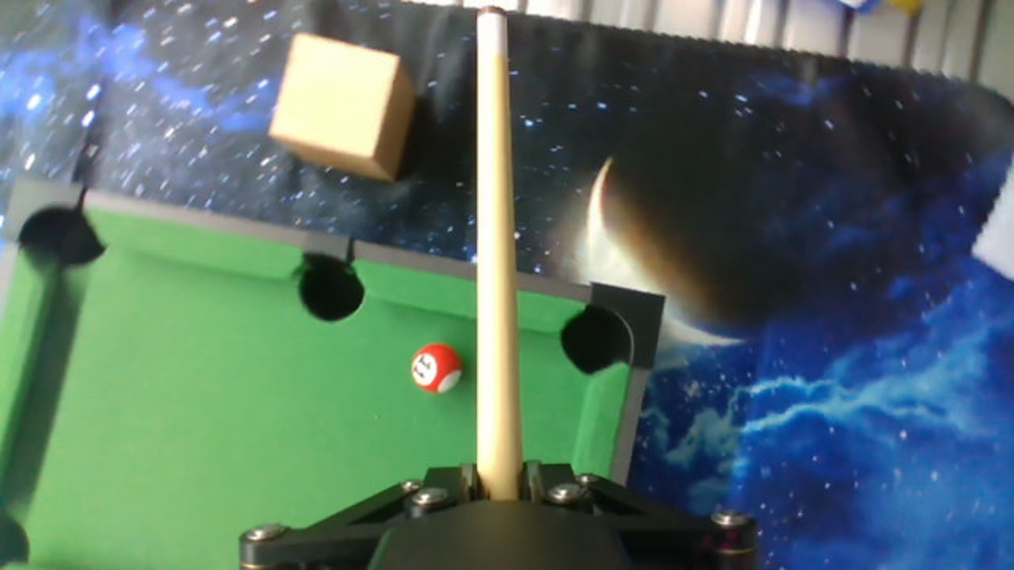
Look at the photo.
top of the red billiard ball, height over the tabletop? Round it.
3 inches.
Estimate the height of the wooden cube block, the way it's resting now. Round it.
2 inches.
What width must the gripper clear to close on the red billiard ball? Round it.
1 inch.
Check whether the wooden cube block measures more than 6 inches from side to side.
Nope.
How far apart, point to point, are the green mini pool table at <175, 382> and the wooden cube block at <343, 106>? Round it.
7 inches.
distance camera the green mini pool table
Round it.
15 inches.
